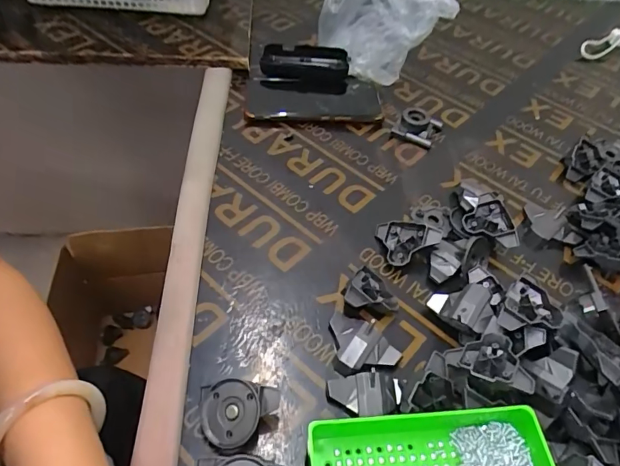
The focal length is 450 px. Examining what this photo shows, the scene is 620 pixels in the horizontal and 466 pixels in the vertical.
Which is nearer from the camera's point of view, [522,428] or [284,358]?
[522,428]

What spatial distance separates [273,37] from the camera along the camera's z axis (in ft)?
2.240

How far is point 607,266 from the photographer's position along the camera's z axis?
407 millimetres

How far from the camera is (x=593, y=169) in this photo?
493 millimetres

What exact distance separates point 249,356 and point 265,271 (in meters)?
0.079

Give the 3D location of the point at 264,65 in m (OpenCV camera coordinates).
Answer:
(-0.060, -0.220, 0.595)

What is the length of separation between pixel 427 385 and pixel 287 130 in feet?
1.068

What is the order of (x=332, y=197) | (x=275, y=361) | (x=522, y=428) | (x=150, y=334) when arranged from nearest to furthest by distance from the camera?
1. (x=522, y=428)
2. (x=275, y=361)
3. (x=332, y=197)
4. (x=150, y=334)

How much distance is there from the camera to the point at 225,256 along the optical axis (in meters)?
0.401

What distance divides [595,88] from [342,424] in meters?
0.588

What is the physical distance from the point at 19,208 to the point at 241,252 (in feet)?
3.468

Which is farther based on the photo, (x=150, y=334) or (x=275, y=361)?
(x=150, y=334)

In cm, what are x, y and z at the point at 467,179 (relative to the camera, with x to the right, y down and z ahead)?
(16.8, -5.7, 48.6)

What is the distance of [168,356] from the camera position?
1.059ft

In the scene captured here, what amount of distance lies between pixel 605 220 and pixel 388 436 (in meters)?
0.291

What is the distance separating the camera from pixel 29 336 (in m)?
0.319

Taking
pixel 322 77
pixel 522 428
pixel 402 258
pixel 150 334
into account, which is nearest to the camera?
pixel 522 428

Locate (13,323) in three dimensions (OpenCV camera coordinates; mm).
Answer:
(-208, 63, 317)

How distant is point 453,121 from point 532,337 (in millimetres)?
295

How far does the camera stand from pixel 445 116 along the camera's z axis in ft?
1.799

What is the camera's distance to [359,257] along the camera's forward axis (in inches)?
15.98

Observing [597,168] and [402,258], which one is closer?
[402,258]

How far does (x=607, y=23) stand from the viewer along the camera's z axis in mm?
685
